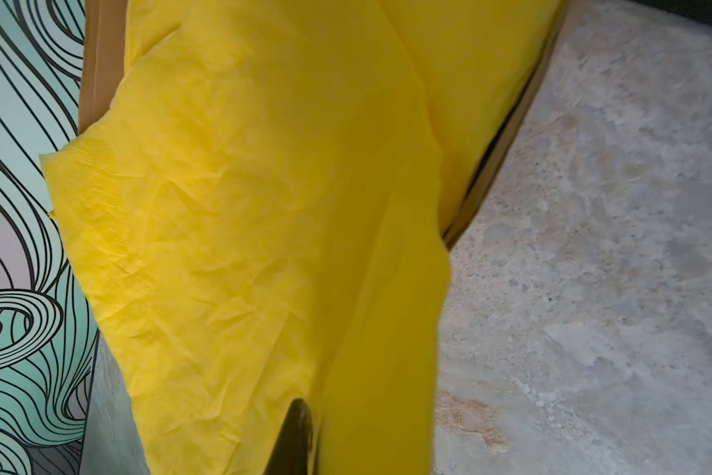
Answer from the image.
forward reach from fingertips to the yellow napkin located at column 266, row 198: 8 centimeters
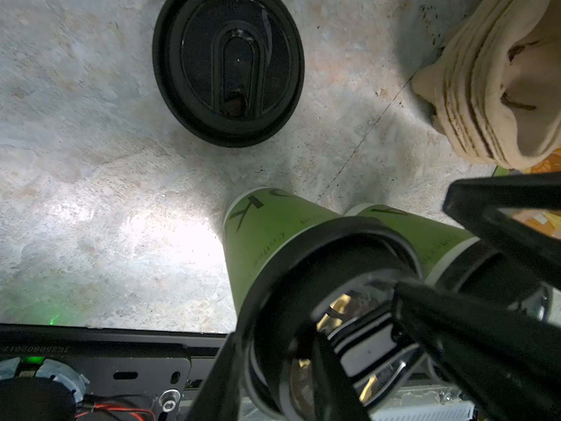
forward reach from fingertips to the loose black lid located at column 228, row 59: 10 centimeters
